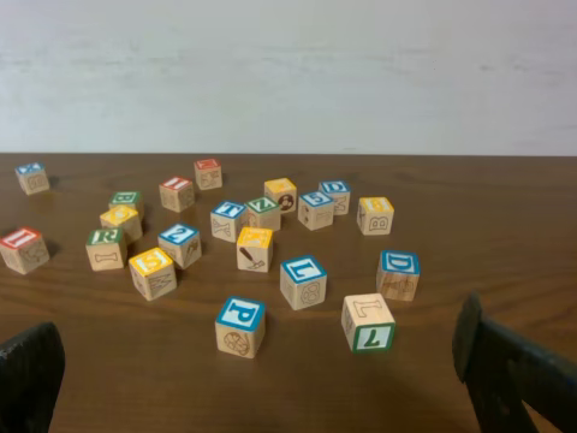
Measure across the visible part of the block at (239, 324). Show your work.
Physical size ≈ 4.1 cm
Edges: (234, 354), (245, 299)
Apparent size = √((245 − 234)² + (354 − 299)²) = 56 px
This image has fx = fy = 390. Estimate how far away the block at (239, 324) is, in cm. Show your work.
Distance from the camera = focal length × physical size ÷ apparent size = 390 × 4.1 ÷ 56 = 28.6 cm
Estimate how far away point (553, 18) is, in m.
0.513
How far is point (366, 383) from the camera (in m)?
0.275
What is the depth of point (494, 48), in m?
0.534
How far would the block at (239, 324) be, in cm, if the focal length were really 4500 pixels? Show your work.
Distance from the camera = focal length × physical size ÷ apparent size = 4500 × 4.1 ÷ 56 = 329.5 cm
